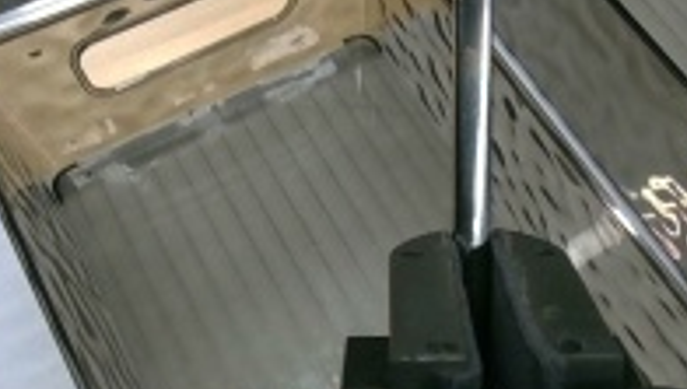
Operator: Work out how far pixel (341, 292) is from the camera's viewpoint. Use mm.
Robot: I'd say 286 mm.
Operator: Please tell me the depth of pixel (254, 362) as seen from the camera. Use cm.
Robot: 27.5 cm or so.
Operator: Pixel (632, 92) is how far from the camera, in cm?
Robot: Maybe 26.2 cm.
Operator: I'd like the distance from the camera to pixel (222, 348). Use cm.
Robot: Looks like 27.8 cm.
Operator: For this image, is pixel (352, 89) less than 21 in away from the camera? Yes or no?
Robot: yes
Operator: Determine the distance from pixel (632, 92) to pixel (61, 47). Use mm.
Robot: roughly 197 mm
